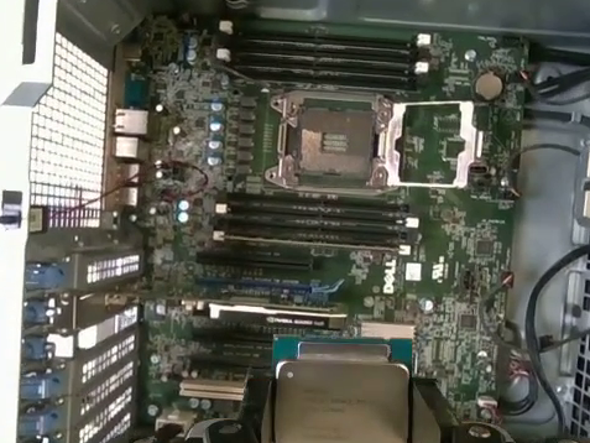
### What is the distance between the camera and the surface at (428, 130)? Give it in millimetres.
379 mm

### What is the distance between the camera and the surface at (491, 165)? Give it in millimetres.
378 mm

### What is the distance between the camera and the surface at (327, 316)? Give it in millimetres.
340 mm

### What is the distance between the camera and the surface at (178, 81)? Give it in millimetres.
387 mm

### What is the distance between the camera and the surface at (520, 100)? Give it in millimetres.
378 mm

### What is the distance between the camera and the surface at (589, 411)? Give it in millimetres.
355 mm

